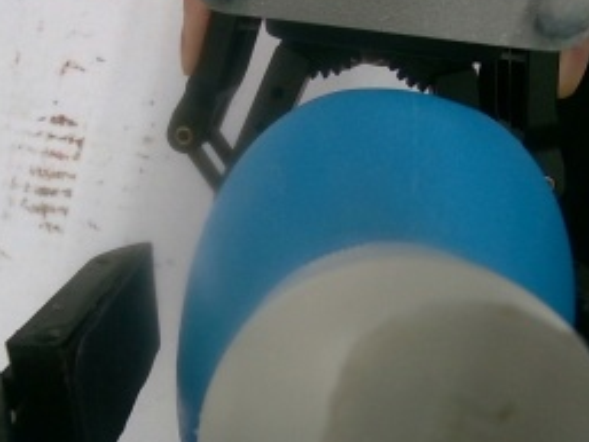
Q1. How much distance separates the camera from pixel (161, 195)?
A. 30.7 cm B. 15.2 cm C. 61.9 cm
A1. A. 30.7 cm

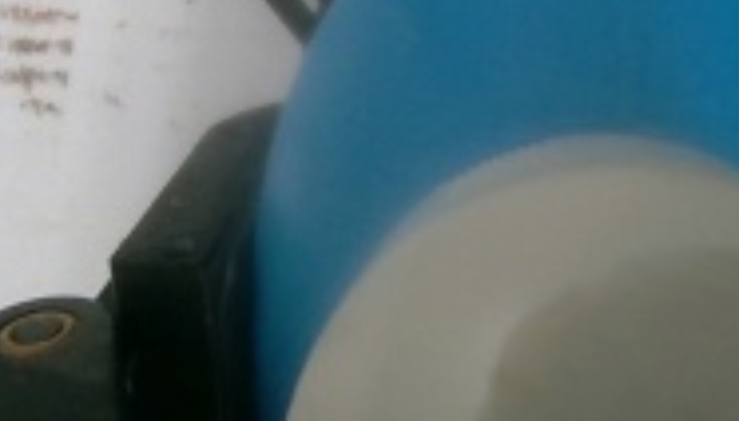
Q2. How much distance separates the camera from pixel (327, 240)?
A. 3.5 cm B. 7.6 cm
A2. B. 7.6 cm

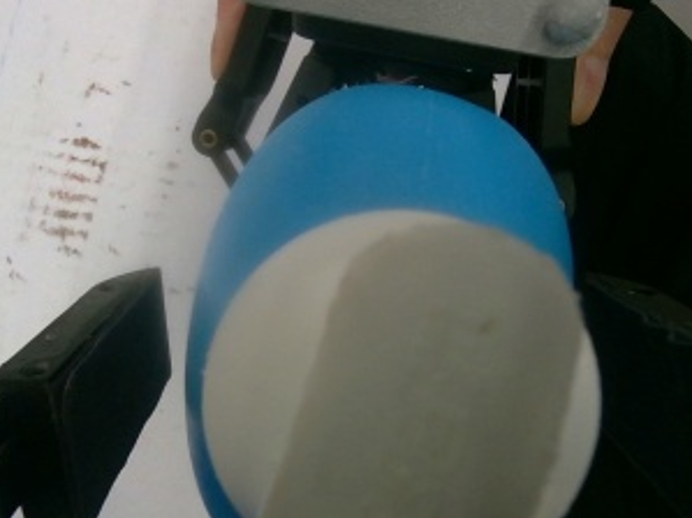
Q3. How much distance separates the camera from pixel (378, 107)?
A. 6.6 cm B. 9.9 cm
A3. B. 9.9 cm

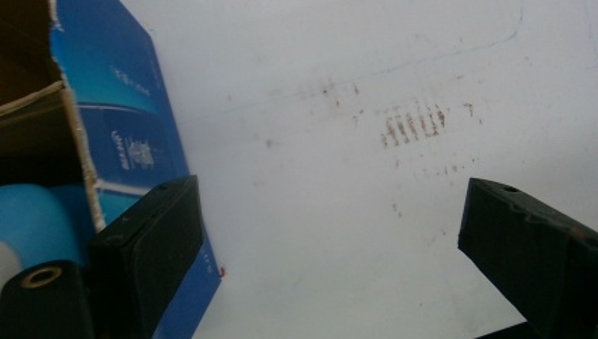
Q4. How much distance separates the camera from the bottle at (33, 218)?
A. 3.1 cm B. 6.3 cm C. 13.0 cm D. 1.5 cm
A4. C. 13.0 cm

